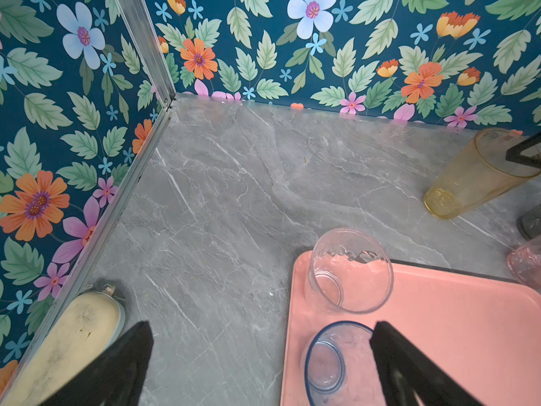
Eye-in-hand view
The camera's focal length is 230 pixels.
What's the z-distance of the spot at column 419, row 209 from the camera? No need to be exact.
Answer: Roughly 43 cm.
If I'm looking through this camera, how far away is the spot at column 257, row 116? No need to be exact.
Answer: Roughly 55 cm.
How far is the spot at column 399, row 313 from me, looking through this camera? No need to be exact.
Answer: Roughly 34 cm.
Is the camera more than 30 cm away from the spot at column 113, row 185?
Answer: Yes.
